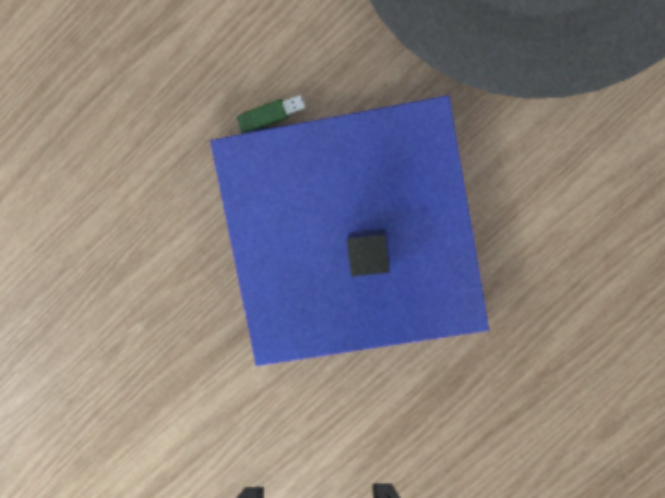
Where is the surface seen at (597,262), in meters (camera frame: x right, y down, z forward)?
(0.162, 0.008, 0.454)

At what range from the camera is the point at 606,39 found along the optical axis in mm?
418

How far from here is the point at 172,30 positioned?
0.452 meters

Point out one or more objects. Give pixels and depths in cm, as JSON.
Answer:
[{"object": "block", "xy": [368, 253], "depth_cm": 42.2}, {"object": "box", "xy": [333, 198], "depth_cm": 44.1}, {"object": "plug", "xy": [268, 113], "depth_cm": 44.3}]

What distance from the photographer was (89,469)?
0.514m

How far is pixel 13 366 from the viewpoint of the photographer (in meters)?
0.505

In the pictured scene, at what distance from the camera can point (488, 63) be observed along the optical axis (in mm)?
426

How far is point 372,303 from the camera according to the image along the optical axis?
45.1cm

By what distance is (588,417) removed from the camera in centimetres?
47.3

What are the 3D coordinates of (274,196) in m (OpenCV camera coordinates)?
(-0.035, -0.032, 0.444)

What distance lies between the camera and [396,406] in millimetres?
484
